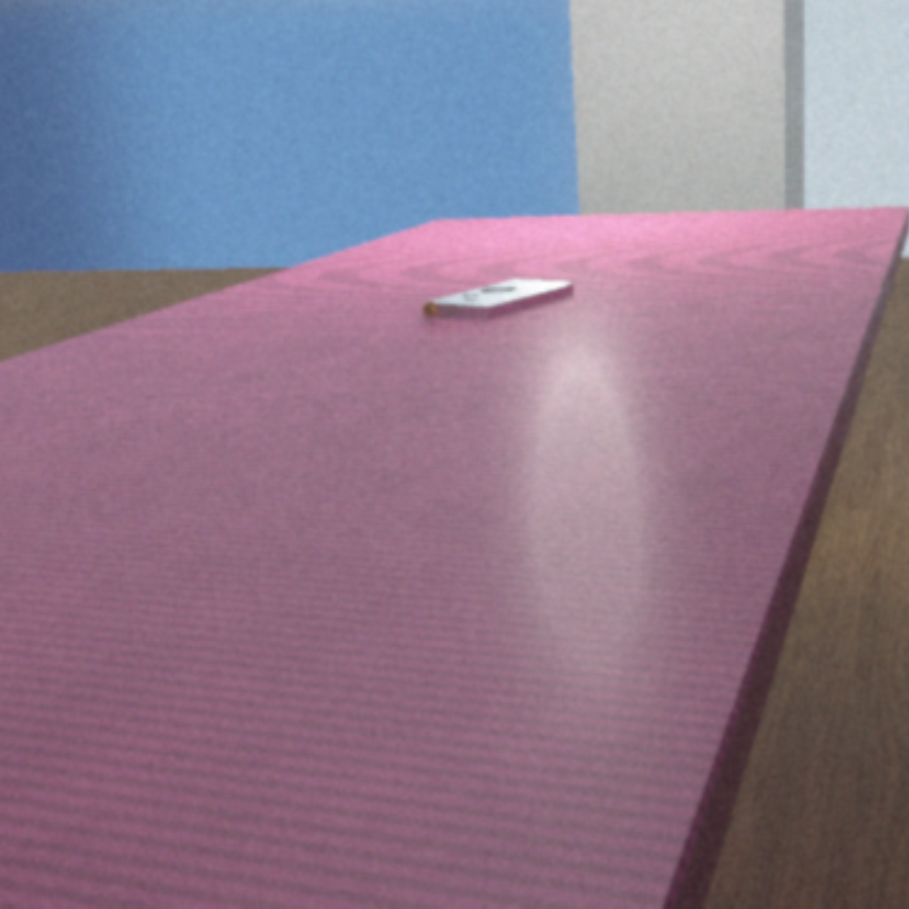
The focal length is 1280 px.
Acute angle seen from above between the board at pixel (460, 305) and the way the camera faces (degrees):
42
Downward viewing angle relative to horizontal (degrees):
16
